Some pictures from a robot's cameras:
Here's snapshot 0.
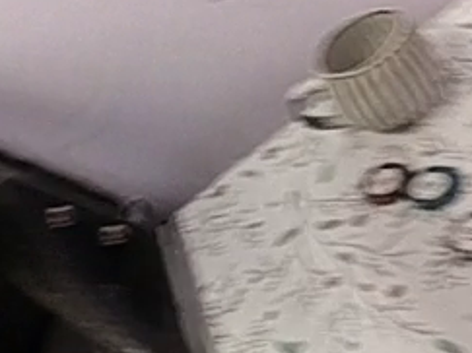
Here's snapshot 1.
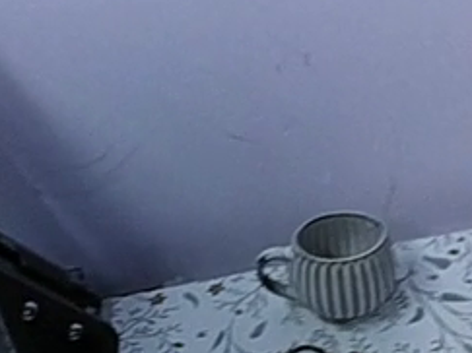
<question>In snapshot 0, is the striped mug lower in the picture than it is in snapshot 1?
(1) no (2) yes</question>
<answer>1</answer>
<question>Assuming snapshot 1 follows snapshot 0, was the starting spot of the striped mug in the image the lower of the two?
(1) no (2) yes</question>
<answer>1</answer>
